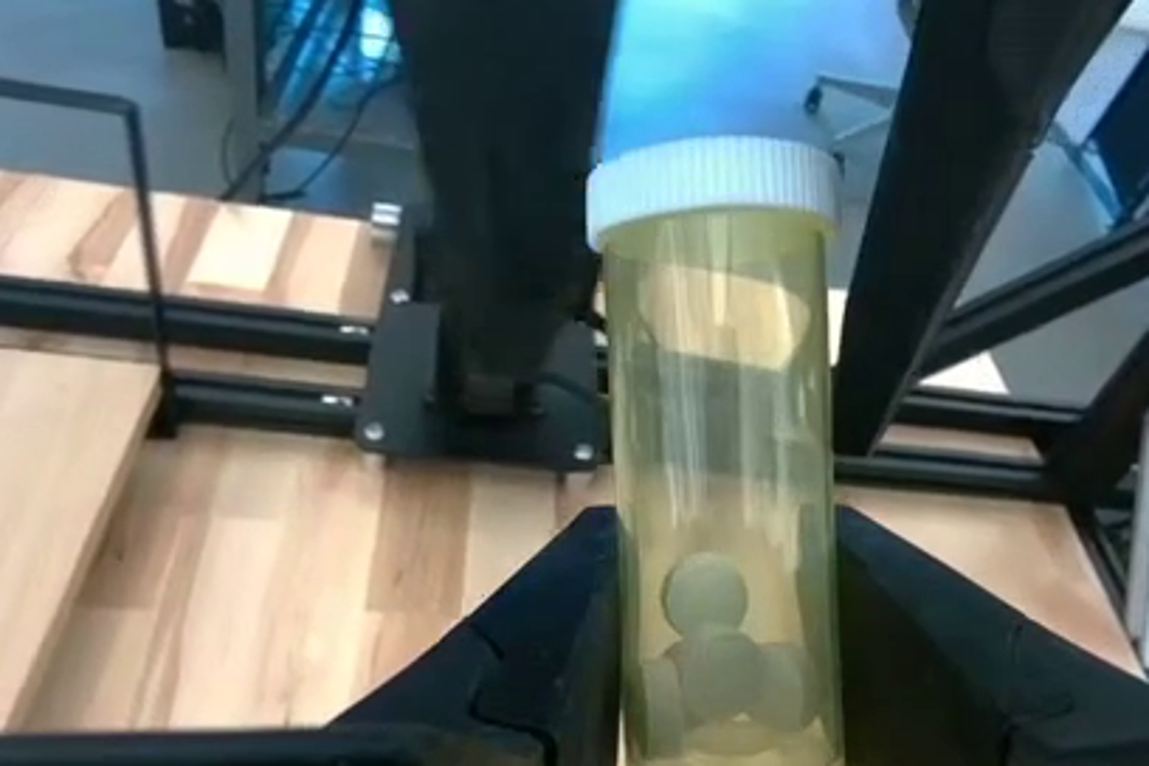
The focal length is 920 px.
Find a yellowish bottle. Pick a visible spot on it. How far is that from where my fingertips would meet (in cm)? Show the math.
Where the fingertips would meet: pixel (713, 552), depth ≈ 11.0 cm
Yellowish bottle: pixel (711, 209), depth ≈ 8.7 cm
Forward = object depth - fingertip depth = 8.7 - 11.0 = -2.3 cm
Right of the fingertips ≈ -0.2 cm
Down from the fingertips ≈ -3.7 cm
Straight-line distance = sqrt(forward^2 + right^2 + down^2) = sqrt((-2.3)^2 + (-0.2)^2 + (-3.7)^2) = 4.4 cm
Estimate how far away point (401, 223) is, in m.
0.594
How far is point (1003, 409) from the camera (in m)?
0.584
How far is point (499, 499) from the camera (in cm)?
47.6
